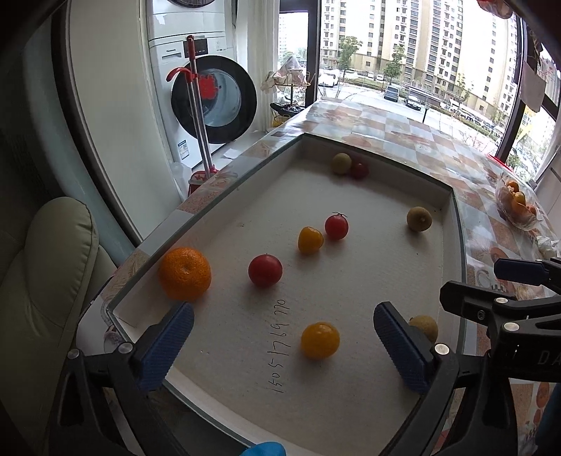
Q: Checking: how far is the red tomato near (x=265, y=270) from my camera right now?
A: About 141 mm from the camera.
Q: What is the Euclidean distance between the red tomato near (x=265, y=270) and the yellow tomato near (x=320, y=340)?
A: About 58 mm apart.
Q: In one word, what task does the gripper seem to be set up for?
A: Picking
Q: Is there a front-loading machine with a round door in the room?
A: Yes, a white front-loading machine with a round dark door is in the room.
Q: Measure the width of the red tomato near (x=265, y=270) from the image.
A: Close to 24 mm.
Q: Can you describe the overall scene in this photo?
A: A gripper is held over a large shallow tray with small round fruits or vegetables scattered in it, on a checkered surface. A front-loading washing machine stands on the left. Large windows at the back look out on tall buildings and parked cars.
